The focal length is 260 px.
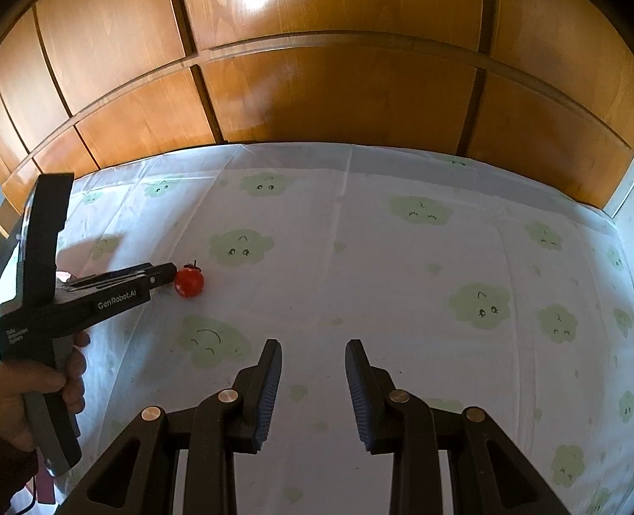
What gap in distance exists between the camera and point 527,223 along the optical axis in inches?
9.72

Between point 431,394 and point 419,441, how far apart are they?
0.130 m

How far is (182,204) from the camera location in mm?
291

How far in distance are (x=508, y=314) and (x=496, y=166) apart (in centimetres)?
25.3

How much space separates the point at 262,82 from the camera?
293 millimetres

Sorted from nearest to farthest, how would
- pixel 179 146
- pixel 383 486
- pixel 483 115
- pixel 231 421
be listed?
pixel 231 421, pixel 383 486, pixel 483 115, pixel 179 146

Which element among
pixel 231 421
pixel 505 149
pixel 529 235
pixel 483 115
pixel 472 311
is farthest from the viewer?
pixel 505 149

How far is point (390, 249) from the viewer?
234 millimetres

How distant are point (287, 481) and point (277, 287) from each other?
0.156 meters

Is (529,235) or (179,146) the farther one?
(179,146)

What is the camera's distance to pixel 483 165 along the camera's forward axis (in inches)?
12.15

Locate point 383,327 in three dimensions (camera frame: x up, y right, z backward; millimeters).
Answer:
(-54, 52, -192)

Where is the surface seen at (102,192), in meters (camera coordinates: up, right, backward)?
(0.133, -0.399, -0.353)

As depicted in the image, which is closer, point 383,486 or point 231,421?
point 231,421

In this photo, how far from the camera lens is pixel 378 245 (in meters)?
0.237

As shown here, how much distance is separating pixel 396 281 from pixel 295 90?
28.0 centimetres

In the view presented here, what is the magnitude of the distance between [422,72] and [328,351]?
13.08 inches

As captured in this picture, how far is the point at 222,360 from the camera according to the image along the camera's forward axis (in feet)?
0.596

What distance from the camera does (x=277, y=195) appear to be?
0.285 metres

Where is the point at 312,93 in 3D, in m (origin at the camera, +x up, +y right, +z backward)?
(0.223, -0.005, -0.300)

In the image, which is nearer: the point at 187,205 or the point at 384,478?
the point at 384,478

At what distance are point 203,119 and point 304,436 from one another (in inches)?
17.29

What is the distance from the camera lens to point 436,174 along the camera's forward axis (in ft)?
0.969
